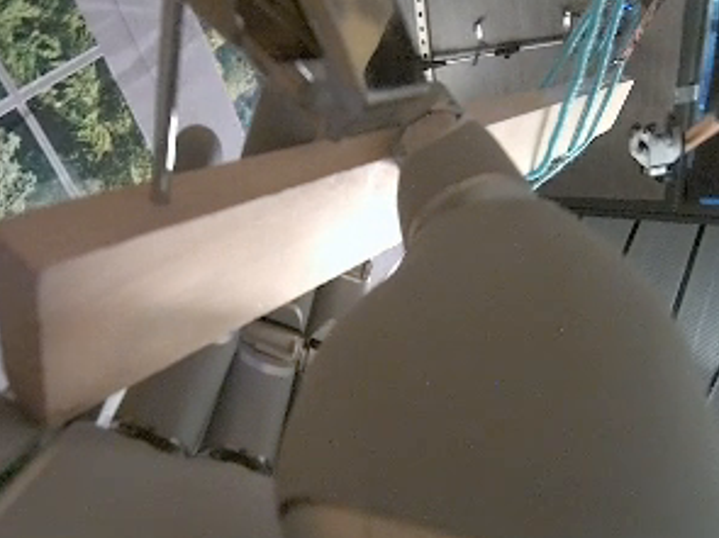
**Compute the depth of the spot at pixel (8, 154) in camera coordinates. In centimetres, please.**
It's 54.7 cm away.

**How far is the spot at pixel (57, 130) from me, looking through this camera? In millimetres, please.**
588 mm, roughly.

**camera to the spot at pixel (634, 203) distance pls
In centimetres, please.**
210.0 cm or so.

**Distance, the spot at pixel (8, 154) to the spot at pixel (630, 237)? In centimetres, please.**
201.2 cm

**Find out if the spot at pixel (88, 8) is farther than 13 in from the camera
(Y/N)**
Y

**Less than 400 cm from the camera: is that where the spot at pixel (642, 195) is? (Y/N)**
Y

